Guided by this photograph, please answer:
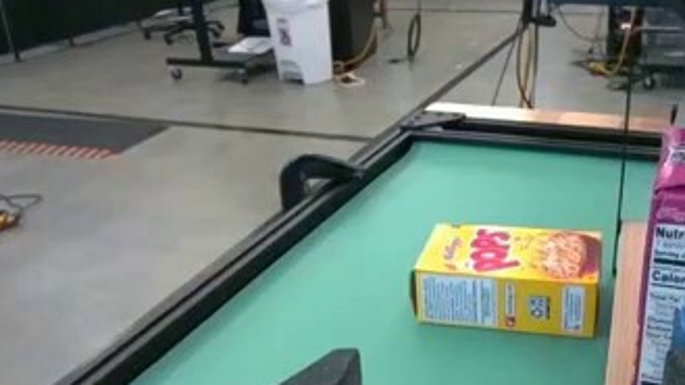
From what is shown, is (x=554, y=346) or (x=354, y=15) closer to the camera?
(x=554, y=346)

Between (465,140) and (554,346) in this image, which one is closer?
(554,346)

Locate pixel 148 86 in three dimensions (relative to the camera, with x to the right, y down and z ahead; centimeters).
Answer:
(-97.0, -53.3, 374.1)

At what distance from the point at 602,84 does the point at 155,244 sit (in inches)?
80.64

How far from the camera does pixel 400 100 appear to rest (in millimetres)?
3094

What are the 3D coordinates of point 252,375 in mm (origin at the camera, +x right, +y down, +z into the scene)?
(-55, 115, 426)

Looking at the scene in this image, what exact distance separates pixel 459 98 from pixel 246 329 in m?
2.63

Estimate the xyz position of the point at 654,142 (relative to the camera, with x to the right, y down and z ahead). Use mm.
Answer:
(321, -53, 661)

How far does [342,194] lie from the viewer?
0.64 m

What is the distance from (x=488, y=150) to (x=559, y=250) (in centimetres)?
29.2

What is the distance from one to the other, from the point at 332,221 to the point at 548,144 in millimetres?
257

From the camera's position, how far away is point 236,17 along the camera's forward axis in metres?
4.04

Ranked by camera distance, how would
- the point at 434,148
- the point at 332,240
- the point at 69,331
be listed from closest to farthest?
1. the point at 332,240
2. the point at 434,148
3. the point at 69,331

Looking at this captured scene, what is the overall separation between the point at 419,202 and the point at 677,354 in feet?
1.73

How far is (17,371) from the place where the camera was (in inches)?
66.00

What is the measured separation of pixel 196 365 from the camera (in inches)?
17.44

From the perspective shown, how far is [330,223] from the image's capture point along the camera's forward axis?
1.972ft

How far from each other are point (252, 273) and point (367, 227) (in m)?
0.11

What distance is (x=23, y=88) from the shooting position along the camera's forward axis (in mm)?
3929

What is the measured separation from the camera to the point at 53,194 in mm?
2622

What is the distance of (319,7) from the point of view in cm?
337.3

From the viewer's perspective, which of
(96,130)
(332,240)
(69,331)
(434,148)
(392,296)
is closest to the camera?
(392,296)

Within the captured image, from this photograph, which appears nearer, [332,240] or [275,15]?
[332,240]
